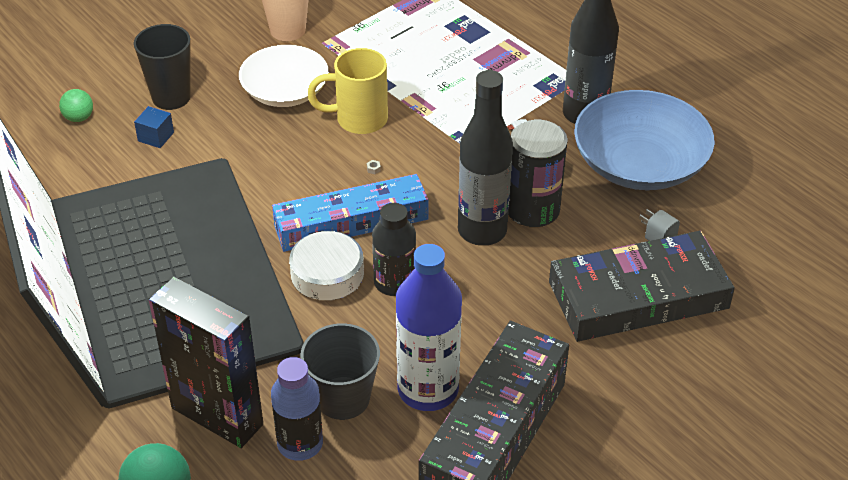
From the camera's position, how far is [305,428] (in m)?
1.39

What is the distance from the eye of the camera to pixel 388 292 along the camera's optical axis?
5.180 ft

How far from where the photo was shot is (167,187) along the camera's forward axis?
1.69 m

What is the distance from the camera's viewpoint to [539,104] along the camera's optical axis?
1.82 metres

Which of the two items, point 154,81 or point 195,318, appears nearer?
point 195,318

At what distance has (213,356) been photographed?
52.72 inches

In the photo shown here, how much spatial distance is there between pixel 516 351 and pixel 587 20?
1.544 ft

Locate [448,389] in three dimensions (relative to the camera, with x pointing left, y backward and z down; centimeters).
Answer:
(-2.6, -145.3, 15.8)

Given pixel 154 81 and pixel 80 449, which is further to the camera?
pixel 154 81

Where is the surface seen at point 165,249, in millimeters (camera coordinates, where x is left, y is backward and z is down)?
(304, -1616, 11)

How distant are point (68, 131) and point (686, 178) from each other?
0.79 metres

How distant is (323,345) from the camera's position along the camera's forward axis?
1.46m

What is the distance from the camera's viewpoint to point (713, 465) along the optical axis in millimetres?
1420

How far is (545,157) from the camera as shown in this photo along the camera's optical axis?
1.57m

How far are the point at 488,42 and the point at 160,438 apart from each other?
767mm

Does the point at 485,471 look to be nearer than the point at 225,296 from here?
Yes

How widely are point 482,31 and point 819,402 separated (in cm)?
73.5
